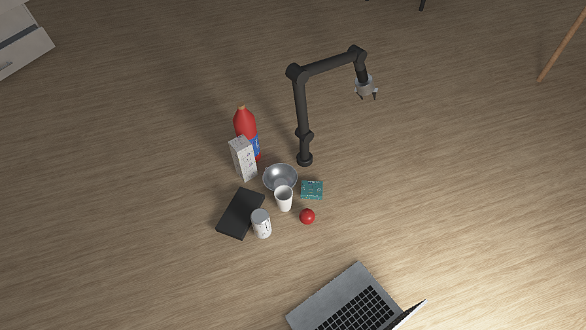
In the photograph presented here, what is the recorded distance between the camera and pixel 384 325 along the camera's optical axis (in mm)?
1030

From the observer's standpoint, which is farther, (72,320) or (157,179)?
(157,179)

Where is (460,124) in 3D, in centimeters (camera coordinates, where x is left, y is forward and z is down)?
(-80.0, 157.0, -19.5)

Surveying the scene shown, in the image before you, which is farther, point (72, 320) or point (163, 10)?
point (163, 10)

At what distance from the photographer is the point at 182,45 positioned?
6.770ft

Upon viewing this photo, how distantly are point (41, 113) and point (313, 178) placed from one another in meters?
1.47

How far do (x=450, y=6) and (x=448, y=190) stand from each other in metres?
1.55

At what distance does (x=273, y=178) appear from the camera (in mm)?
1399

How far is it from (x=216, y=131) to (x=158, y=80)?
1.843ft

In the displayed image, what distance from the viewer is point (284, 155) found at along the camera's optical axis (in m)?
1.49

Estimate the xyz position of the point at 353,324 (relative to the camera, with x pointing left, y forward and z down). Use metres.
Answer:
(-0.190, 1.034, 0.501)

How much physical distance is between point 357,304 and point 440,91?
1.19m

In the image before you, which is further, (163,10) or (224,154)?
(163,10)

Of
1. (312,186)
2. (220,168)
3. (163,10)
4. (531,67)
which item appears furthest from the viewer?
(163,10)

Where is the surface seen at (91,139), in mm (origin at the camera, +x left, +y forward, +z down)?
(973, 1587, -125)

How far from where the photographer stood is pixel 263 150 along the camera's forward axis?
1.51 m

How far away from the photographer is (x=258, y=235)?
3.986 ft

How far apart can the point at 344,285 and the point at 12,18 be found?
229.5 centimetres

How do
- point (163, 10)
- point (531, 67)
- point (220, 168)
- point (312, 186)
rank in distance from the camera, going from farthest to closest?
1. point (163, 10)
2. point (531, 67)
3. point (220, 168)
4. point (312, 186)

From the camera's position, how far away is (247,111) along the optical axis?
4.167 feet

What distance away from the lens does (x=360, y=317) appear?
1.05m

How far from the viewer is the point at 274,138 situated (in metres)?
1.55

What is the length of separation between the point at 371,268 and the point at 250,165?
0.60 m
